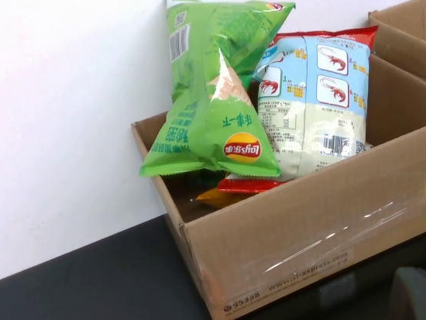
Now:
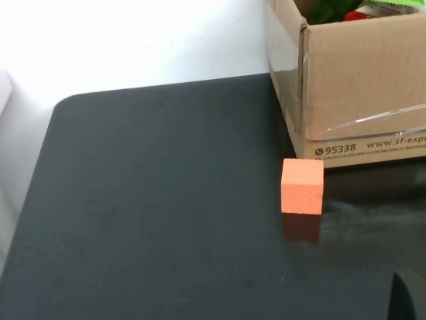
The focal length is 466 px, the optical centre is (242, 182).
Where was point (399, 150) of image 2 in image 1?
[298, 283]
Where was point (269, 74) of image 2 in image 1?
[165, 217]
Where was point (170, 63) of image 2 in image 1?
[65, 233]
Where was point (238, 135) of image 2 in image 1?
[148, 299]
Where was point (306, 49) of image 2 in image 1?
[189, 240]
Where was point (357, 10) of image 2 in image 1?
[226, 178]
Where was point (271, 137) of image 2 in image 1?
[181, 292]
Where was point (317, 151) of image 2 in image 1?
[226, 308]
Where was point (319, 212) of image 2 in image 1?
out of view
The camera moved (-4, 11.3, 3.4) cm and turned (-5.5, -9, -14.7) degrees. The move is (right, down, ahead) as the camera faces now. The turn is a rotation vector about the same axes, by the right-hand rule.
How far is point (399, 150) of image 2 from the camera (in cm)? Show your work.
Same point in image 1: (298, 283)
Lens distortion: small
With the camera's turn undone = (298, 283) rotated by (5.5, 9, 14.7) degrees = (349, 260)
Parallax in y = 260 - 150 = 110 px
Pixels from centre = 260 - 182 = 78 px
Depth = (focal length · move down - pixels from centre · move ahead) / parallax = (466 · 11.3 - 78 · 3.4) / 110 = (5265.8 - 265.2) / 110 = 5000.6 / 110 = 45.5 cm
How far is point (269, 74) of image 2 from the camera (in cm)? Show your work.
Same point in image 1: (165, 217)
Lens distortion: small
With the camera's turn undone = (165, 217) rotated by (5.5, 9, 14.7) degrees = (238, 161)
Parallax in y = 161 - 74 = 87 px
Pixels from centre = 161 - 182 = -21 px
Depth = (focal length · move down - pixels from centre · move ahead) / parallax = (466 · 11.3 - (-21) · 3.4) / 87 = (5265.8 - (-71.4)) / 87 = 5337.2 / 87 = 61.3 cm
